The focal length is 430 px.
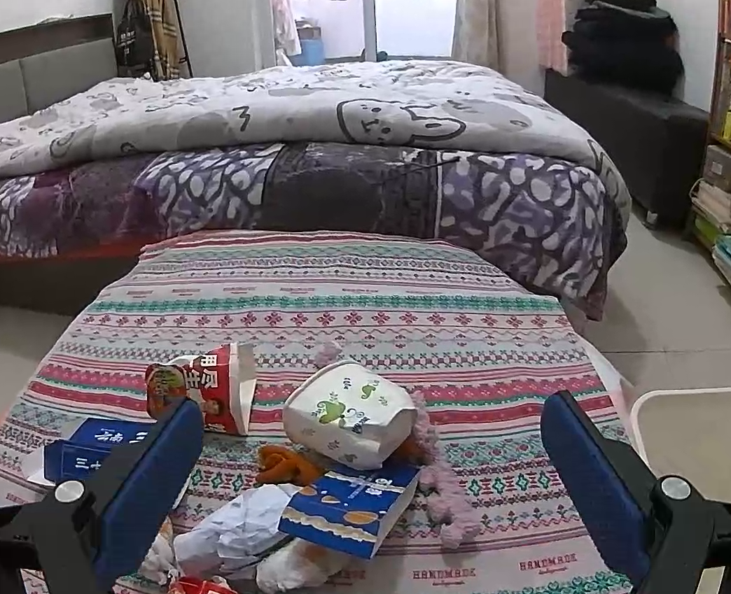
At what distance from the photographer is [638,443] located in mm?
297

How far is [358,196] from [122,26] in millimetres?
2344

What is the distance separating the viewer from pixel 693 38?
1133 millimetres

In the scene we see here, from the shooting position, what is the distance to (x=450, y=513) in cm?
26.2

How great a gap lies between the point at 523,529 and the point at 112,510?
27.6 centimetres

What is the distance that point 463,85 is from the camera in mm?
1023

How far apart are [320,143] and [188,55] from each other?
244.8 centimetres

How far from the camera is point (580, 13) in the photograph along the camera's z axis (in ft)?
4.716

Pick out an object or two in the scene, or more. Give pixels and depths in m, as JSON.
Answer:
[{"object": "bed", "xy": [277, 148], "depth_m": 0.702}, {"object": "blue biscuit packet", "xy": [354, 508], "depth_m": 0.227}, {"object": "white paper cup", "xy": [351, 414], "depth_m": 0.293}, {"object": "patterned tablecloth", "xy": [417, 309], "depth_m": 0.456}]

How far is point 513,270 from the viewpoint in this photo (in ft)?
2.016

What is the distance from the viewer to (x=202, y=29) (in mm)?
2289

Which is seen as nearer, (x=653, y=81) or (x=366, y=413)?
(x=366, y=413)

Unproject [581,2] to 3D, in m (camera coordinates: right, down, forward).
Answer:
(1.007, -1.370, 1.477)

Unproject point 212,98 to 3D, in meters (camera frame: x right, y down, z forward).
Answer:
(-0.324, -0.415, 0.798)

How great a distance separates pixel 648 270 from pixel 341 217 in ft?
2.877

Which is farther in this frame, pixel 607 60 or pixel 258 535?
pixel 607 60

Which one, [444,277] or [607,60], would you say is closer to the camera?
[444,277]

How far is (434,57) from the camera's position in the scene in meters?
2.369
